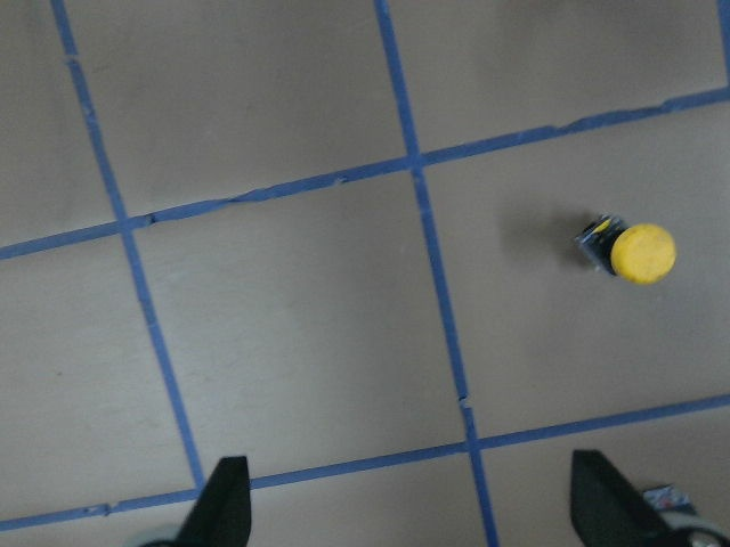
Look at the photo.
**Tell me the gap between the fingertips and the yellow button. Measure in centimetres.**
24.8cm

